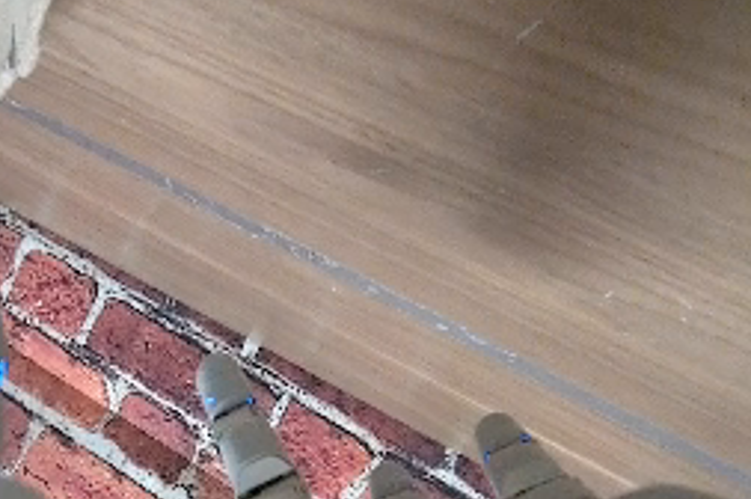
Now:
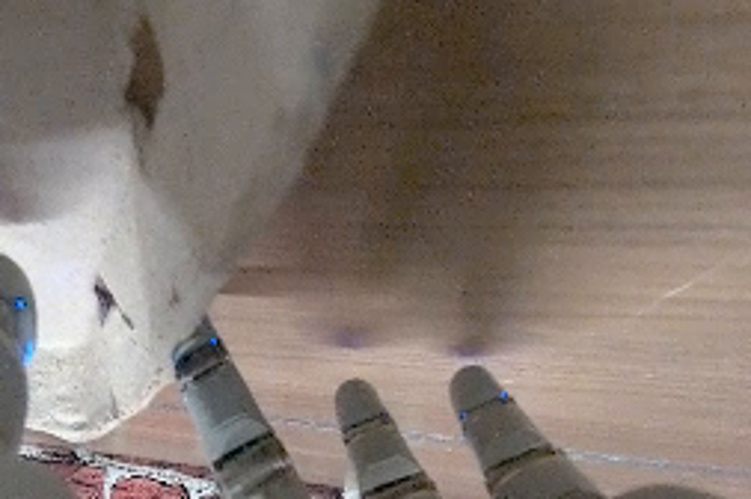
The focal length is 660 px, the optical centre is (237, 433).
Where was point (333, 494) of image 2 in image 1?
[230, 337]
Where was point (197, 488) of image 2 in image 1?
[106, 289]
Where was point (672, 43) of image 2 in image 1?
out of view
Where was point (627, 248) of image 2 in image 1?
out of view
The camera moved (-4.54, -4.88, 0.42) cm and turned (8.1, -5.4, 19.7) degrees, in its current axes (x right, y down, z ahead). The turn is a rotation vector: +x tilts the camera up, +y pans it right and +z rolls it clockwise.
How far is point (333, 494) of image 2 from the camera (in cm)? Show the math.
Same point in image 1: (230, 337)
Lens distortion: small, but non-square pixels can throw off triangulation
Depth by eye ≈ 61.0 cm
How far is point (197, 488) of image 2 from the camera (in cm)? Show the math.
Same point in image 1: (106, 289)
Lens distortion: small, but non-square pixels can throw off triangulation
Depth by eye ≈ 64.4 cm
